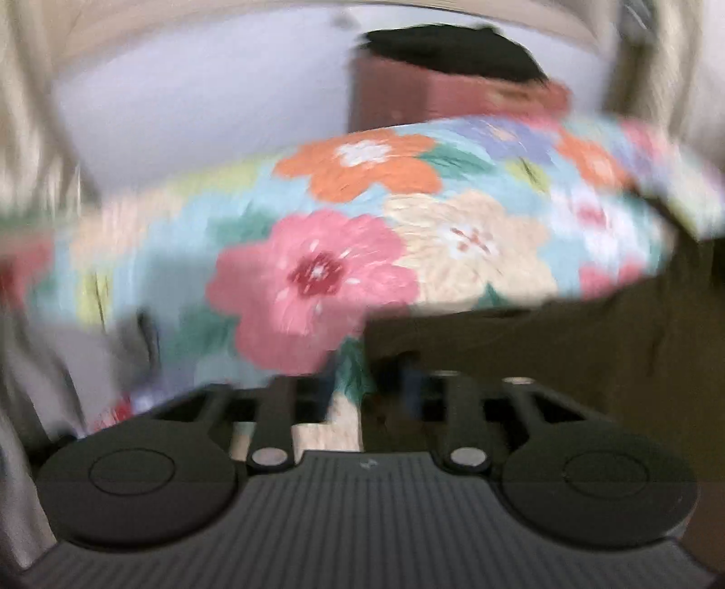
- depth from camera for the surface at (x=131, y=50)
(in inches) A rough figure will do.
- Roughly 19 inches from the viewpoint.
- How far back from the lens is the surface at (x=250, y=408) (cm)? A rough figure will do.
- The camera is 9 centimeters from the surface at (x=250, y=408).
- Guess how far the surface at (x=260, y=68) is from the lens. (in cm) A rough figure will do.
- 67 centimeters, roughly.
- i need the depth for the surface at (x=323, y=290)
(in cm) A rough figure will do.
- That's 26 centimeters.
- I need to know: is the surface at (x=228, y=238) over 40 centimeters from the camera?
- nope
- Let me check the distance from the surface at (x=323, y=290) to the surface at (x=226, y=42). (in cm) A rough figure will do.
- I'd say 74 centimeters.
